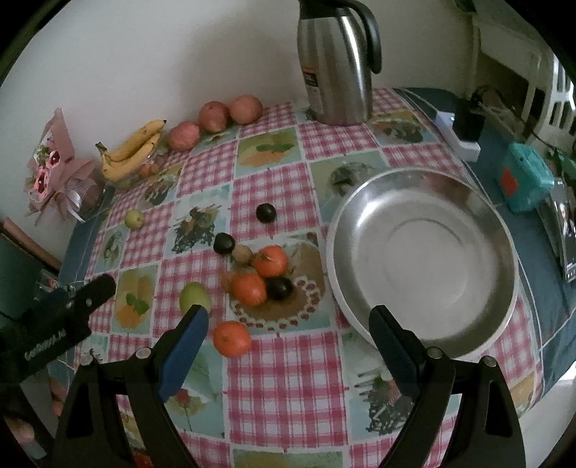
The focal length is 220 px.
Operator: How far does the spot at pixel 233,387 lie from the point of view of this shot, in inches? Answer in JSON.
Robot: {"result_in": 7.8}
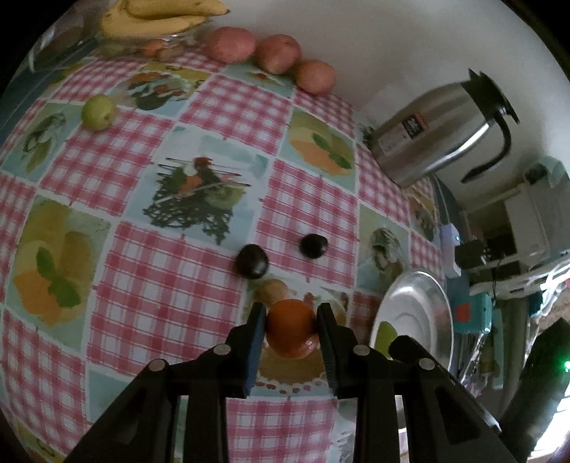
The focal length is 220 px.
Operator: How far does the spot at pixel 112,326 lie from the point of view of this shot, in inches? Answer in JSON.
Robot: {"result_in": 4.8}
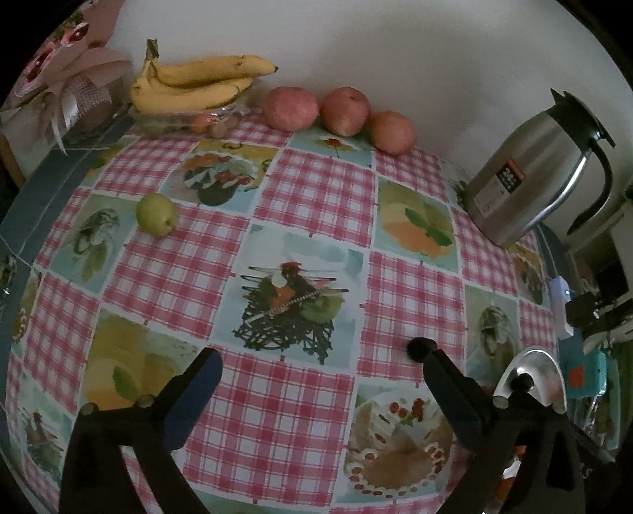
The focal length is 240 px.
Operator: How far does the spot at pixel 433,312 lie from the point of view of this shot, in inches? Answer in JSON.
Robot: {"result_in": 9.0}
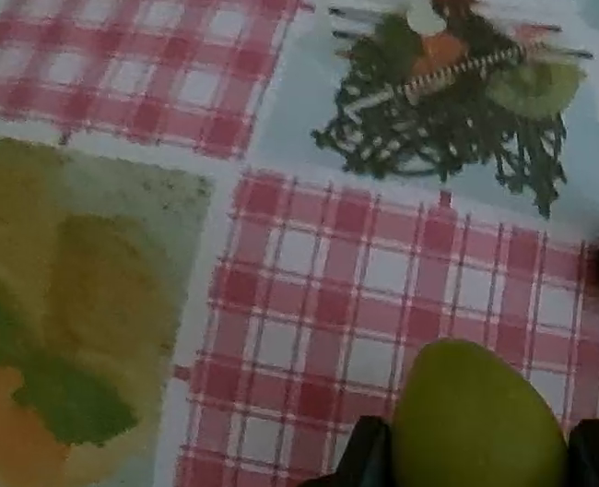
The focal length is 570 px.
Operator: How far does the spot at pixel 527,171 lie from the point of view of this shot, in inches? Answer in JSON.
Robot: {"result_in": 6.5}
